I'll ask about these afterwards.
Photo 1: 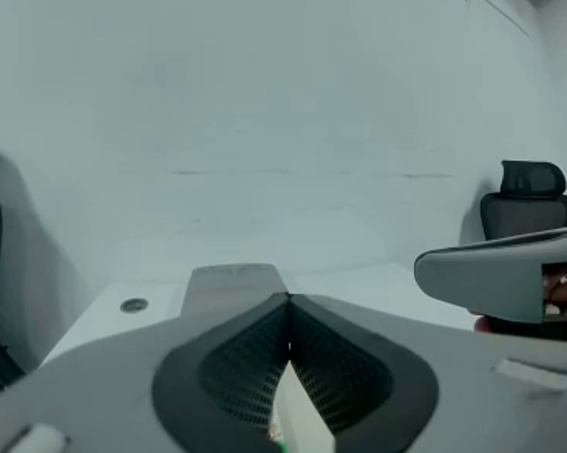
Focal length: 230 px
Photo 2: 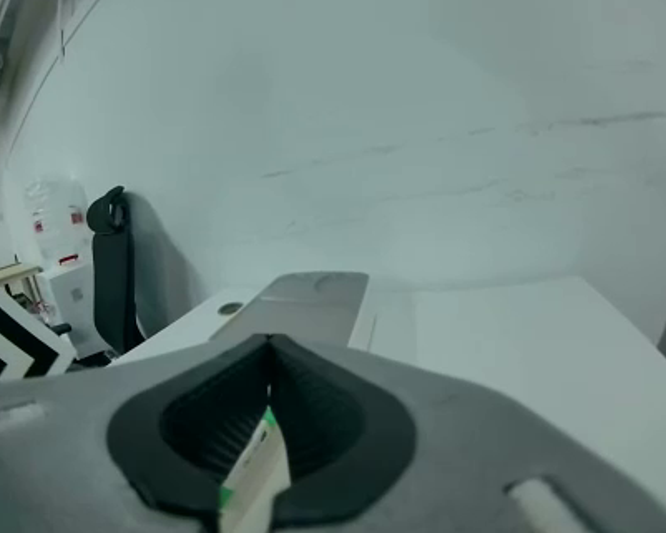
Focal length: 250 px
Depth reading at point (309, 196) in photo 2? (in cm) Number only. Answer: 57.2
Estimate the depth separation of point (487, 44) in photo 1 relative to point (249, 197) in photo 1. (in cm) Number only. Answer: 10.8
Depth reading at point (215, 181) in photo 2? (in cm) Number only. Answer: 61.9
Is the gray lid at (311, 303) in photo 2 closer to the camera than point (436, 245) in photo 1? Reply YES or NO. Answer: YES
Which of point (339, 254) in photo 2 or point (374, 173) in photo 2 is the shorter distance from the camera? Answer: point (374, 173) in photo 2
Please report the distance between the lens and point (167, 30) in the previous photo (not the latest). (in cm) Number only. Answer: 46.5
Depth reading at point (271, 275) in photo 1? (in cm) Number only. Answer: 52.5
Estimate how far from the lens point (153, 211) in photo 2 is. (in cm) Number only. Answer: 72.7
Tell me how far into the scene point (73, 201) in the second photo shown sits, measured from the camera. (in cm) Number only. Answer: 81.9
